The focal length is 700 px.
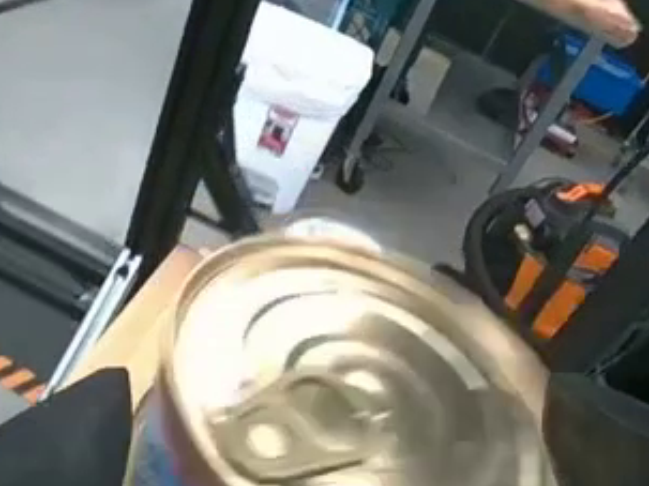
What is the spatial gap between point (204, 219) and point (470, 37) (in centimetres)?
334.1

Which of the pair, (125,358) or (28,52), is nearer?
(125,358)

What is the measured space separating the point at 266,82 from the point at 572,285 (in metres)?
1.128

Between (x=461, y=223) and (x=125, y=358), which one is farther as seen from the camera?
(x=461, y=223)

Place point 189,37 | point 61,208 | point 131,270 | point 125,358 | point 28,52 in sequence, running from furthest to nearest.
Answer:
point 28,52 → point 61,208 → point 131,270 → point 189,37 → point 125,358

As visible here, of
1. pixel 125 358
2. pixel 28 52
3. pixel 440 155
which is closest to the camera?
pixel 125 358

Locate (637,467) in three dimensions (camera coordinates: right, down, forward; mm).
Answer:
(37, 27, 83)

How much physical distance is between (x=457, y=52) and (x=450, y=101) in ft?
1.574

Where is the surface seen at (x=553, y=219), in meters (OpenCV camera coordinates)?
(0.677, -0.067, 2.121)

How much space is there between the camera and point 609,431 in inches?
3.52

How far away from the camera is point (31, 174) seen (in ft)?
7.180

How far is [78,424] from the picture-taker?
0.265ft

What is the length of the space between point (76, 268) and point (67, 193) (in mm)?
1630

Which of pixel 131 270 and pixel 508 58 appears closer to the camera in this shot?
pixel 131 270

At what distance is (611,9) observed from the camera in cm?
240.3

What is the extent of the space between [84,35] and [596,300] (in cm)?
307.2

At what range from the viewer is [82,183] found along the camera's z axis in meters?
2.258

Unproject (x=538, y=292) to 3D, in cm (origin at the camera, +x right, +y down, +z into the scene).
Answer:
(63.5, 15.0, 211.3)

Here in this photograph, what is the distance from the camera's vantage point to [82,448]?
81mm

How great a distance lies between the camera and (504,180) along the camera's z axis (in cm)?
280.5

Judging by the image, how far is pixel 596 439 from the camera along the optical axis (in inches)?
3.60

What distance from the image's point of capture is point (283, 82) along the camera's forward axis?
2220 mm

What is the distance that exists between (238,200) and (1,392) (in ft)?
3.921
